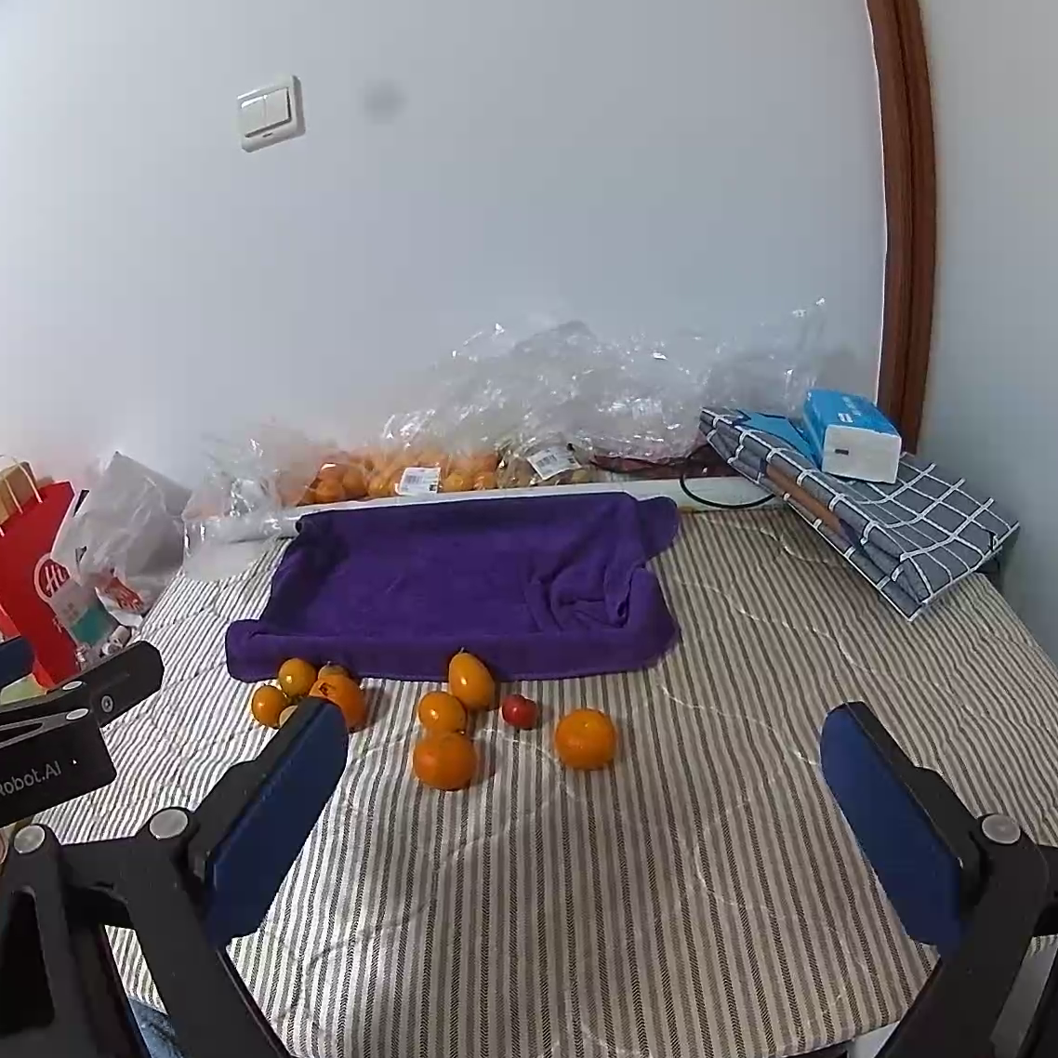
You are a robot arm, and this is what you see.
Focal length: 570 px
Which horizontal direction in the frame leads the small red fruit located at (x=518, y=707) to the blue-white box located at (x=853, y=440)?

Right

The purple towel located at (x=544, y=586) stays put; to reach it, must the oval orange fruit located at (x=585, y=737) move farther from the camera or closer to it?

Farther

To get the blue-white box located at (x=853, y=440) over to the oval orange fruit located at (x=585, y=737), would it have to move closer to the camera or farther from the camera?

Closer

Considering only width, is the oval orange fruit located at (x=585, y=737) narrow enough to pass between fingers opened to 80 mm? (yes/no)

Yes

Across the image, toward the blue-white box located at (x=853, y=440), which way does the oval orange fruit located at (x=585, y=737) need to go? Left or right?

Right

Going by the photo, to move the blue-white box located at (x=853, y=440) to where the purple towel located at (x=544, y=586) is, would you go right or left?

Left

